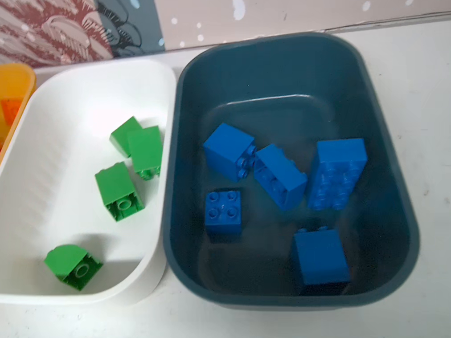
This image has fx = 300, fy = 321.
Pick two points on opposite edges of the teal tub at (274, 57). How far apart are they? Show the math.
Actual size ≈ 16.6 cm
Edge pixels: (166, 171), (400, 169)
Apparent size = √((400 - 166)² + (171 - 169)²) = 234 px
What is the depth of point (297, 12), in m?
0.40
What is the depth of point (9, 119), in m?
0.40
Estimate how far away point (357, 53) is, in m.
0.26
